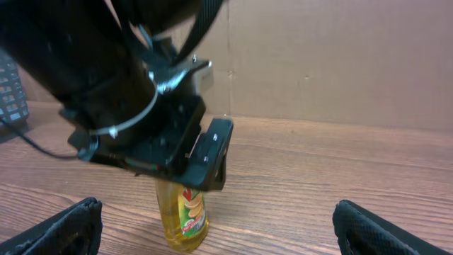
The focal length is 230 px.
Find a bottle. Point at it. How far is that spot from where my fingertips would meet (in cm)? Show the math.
Where the fingertips would meet: at (223, 210), depth ≈ 9.5 cm
Bottle: at (180, 199), depth ≈ 24.4 cm
Ahead = object depth - fingertip depth = 24.4 - 9.5 = 14.9 cm
Right of the fingertips ≈ -4.7 cm
Down from the fingertips ≈ 4.3 cm
Straight-line distance = √(ahead² + right² + down²) = √(14.9² + (-4.7)² + 4.3²) = 16.2 cm
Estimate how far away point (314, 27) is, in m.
0.512
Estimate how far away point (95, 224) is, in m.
0.091
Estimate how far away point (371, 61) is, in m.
0.511
